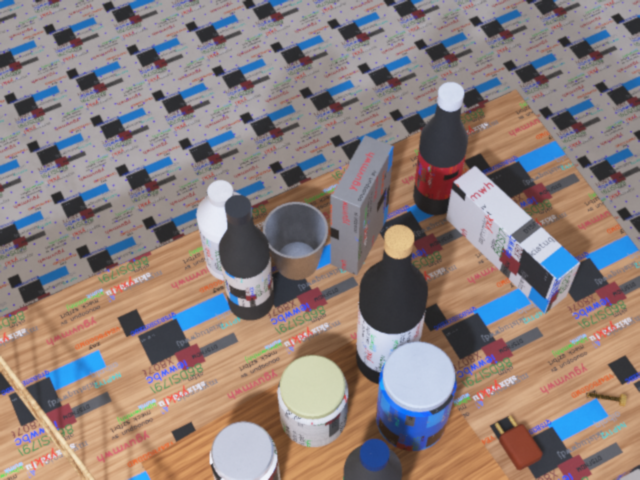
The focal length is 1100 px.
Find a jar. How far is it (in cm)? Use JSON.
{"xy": [313, 401], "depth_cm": 123.6}
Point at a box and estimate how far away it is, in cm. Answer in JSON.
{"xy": [360, 204], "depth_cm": 128.6}
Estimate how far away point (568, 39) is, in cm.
271.9
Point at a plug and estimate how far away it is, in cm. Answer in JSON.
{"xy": [519, 445], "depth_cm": 129.6}
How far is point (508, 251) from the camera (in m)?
1.383
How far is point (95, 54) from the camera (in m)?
2.709
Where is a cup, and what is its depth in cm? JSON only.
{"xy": [296, 238], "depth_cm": 144.8}
